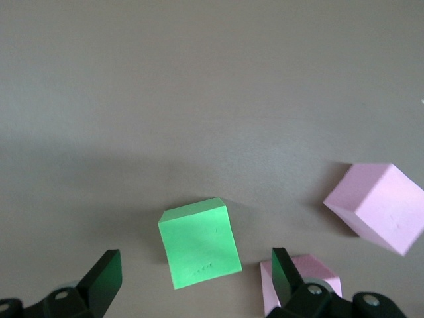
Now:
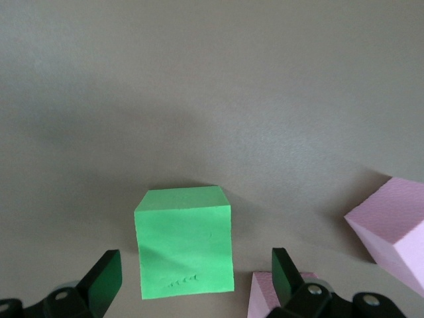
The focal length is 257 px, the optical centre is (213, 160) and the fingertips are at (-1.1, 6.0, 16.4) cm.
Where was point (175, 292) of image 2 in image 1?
[198, 279]
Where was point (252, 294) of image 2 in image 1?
[263, 279]
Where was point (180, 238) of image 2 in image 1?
[194, 236]
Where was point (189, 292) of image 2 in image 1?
[209, 277]
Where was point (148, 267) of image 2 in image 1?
[175, 263]
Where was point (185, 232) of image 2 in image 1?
[197, 232]
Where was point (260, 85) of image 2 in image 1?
[233, 115]
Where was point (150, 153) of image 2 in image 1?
[161, 182]
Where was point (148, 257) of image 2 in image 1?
[173, 255]
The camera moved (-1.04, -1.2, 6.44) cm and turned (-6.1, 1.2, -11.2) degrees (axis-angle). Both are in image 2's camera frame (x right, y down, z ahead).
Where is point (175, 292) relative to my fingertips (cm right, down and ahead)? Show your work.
Same point in image 1: (198, 279)
Lens distortion: small
Corrected for the turn = (198, 279) rotated by (6.1, -1.2, 11.2) degrees = (174, 242)
Parallax in y = 242 − 292 = -50 px
Pixels from centre = 242 − 160 = 82 px
Depth = (focal length × move down − pixels from centre × move ahead) ÷ parallax = (257 × (-1.2) − 82 × 6.44) ÷ (-50) = (-308.4 − 528.08) ÷ (-50) = -836.48 ÷ (-50) = 16.7 cm
Right of the camera = (x − centre x) × depth ÷ focal length = (175 − 213) × 16.7 ÷ 257 = -2.5 cm
Down from the camera = (y − centre y) × depth ÷ focal length = (292 − 160) × 16.7 ÷ 257 = 8.6 cm
From the fingertips = (right, down, depth) − fingertips = (-2.5, 8.6, 16.7) − (-1.1, 6.0, 16.4) = (-1.4, 2.6, 0.3) cm
Is that point where the fingertips would close? no
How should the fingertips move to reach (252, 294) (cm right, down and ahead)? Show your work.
Same point in image 1: (263, 279)
Lens distortion: small
Corrected for the turn = (263, 279) rotated by (6.1, -1.2, 11.2) degrees = (235, 254)
Parallax in y = 254 − 294 = -40 px
Pixels from centre = 254 − 160 = 94 px
Depth = (focal length × move down − pixels from centre × move ahead) ÷ parallax = (257 × (-1.2) − 94 × 6.44) ÷ (-40) = (-308.4 − 605.36) ÷ (-40) = -913.76 ÷ (-40) = 22.8 cm
Right of the camera = (x − centre x) × depth ÷ focal length = (252 − 213) × 22.8 ÷ 257 = 3.5 cm
Down from the camera = (y − centre y) × depth ÷ focal length = (294 − 160) × 22.8 ÷ 257 = 11.9 cm
From the fingertips = (right, down, depth) − fingertips = (3.5, 11.9, 22.8) − (-1.1, 6.0, 16.4) = (4.6, 5.9, 6.4) cm
Is that point where the fingertips would close? no
